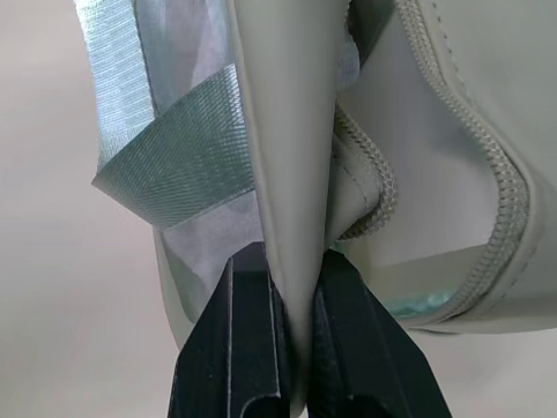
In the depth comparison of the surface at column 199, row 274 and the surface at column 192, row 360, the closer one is the surface at column 192, row 360.
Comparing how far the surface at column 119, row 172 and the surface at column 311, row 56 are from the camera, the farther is the surface at column 119, row 172.
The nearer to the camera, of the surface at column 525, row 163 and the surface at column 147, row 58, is the surface at column 525, row 163.
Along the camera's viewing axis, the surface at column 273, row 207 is 7 cm out.
